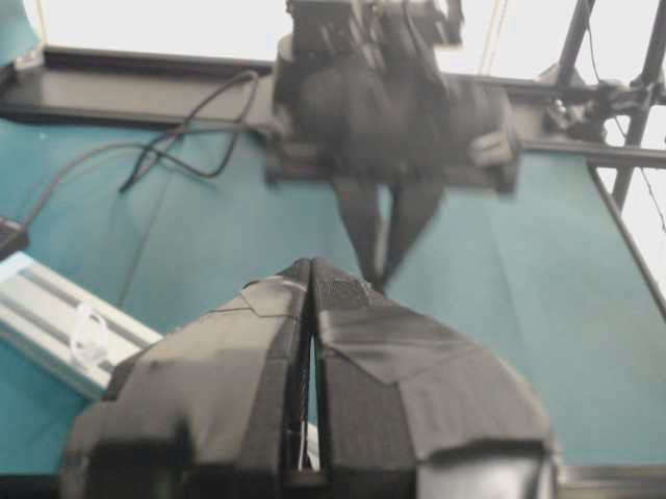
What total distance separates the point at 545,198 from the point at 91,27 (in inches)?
38.14

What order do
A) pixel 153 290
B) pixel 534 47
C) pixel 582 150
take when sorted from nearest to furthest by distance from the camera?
pixel 153 290 → pixel 582 150 → pixel 534 47

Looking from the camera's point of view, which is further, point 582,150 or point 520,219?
point 582,150

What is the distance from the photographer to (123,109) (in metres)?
0.791

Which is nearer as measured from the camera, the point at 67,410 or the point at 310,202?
the point at 67,410

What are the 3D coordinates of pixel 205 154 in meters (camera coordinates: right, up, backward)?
(-0.127, 0.100, -0.727)

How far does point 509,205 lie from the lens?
27.17 inches

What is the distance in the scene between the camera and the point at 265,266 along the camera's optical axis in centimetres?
59.4

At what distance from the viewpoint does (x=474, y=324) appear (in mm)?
554

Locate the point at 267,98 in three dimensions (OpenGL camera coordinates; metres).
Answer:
(-0.065, 0.179, -0.809)

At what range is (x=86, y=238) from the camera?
0.606m

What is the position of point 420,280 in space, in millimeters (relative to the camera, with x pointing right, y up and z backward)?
(89, -31, -592)

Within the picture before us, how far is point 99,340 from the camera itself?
0.477 m

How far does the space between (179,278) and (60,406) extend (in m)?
0.151

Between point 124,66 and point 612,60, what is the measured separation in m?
0.685

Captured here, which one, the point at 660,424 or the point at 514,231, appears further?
the point at 514,231

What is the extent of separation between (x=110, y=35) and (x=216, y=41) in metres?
0.206

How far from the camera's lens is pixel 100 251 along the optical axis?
23.41 inches

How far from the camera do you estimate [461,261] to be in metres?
0.615

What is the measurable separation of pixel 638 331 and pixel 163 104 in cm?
57.7

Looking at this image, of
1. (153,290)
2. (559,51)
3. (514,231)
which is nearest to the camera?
(153,290)

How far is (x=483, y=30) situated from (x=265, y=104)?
26.56 inches

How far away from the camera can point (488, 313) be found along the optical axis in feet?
1.852
